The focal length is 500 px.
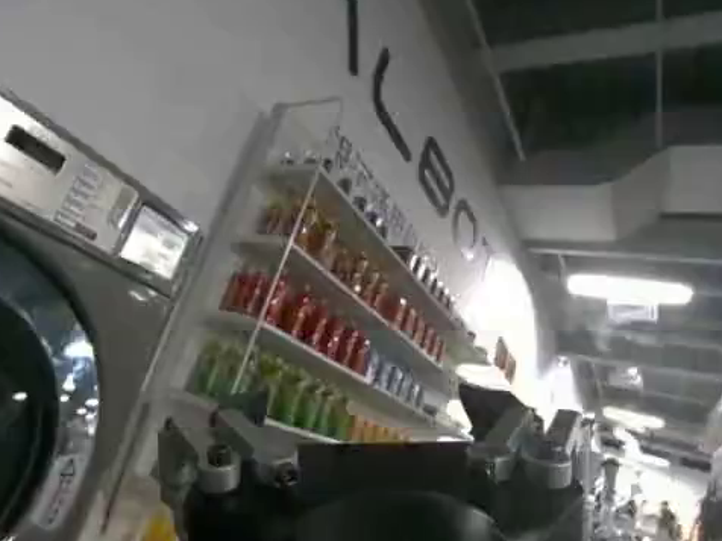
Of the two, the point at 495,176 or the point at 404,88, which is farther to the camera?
the point at 495,176

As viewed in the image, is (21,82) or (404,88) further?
(404,88)

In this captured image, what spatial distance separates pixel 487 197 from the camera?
16.391 feet

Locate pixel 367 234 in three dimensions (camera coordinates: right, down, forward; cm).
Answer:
(3.1, -17.9, 250.7)

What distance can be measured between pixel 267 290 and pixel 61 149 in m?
1.46

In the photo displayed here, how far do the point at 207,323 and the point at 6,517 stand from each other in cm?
141.2

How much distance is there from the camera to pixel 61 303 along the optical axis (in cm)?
69.1

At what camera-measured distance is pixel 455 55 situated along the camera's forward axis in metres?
3.98

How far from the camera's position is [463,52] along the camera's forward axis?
13.386ft

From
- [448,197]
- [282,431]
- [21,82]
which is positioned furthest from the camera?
[448,197]

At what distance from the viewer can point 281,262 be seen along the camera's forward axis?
2.02 m

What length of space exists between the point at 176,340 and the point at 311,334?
64.4 centimetres

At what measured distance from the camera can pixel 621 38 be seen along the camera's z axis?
366.1 cm

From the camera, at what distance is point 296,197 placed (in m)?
2.21

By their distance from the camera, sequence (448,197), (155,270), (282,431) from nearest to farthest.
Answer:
(155,270) < (282,431) < (448,197)

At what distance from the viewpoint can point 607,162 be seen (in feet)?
16.03

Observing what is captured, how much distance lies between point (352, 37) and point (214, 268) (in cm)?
156.2

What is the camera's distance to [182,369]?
198.4 cm

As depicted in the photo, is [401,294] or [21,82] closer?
[21,82]

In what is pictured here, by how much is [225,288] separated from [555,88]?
164.96 inches

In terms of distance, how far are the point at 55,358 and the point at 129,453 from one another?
1.34m

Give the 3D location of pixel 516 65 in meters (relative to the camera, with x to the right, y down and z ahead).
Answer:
(1.281, -1.689, 4.205)

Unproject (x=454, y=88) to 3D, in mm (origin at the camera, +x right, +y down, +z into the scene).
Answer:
(736, -1440, 4028)
